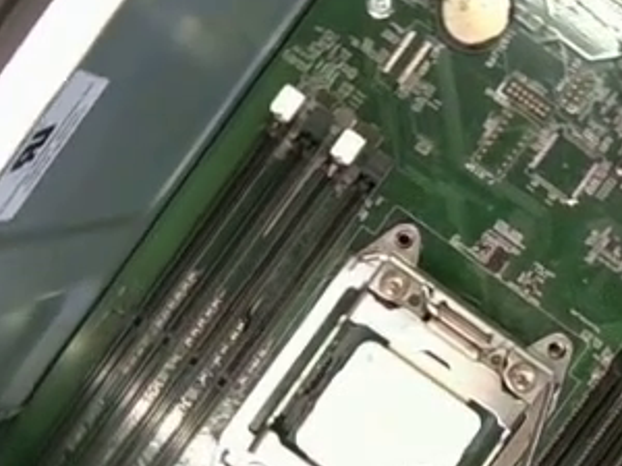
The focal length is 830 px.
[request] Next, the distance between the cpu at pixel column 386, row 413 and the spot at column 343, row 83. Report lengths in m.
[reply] 0.097m
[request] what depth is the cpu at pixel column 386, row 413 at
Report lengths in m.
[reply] 0.239m
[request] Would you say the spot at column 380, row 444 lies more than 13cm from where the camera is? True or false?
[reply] True
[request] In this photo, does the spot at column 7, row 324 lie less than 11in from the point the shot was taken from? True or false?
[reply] True
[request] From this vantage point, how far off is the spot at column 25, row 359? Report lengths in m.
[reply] 0.237m
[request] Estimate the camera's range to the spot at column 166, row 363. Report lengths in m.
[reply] 0.249m
